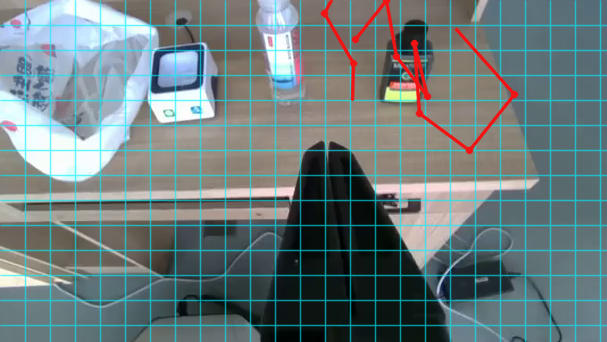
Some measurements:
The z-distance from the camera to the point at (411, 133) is 54 centimeters.
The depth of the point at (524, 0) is 186 centimeters.
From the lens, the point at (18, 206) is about 62 centimeters away.
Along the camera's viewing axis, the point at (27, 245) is 94 centimeters out.
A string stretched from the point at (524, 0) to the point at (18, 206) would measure 234 centimeters.
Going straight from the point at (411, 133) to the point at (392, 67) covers 11 centimeters.
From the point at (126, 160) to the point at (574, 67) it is 196 centimeters.
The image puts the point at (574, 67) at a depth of 163 centimeters.
